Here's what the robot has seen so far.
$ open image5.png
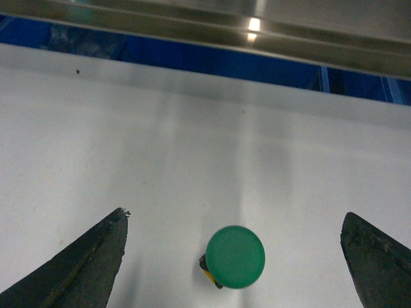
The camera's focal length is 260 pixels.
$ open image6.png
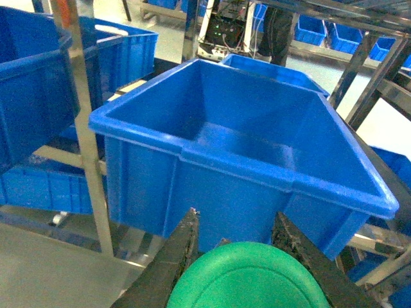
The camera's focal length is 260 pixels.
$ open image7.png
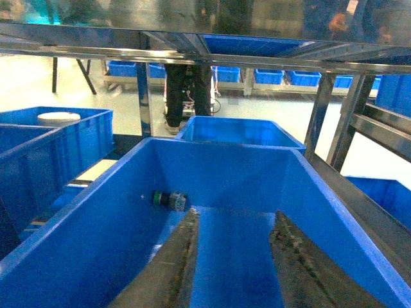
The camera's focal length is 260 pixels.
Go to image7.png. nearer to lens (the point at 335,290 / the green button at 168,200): the point at 335,290
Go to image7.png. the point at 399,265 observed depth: 20.2 inches
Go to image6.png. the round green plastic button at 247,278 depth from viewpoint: 2.6 inches
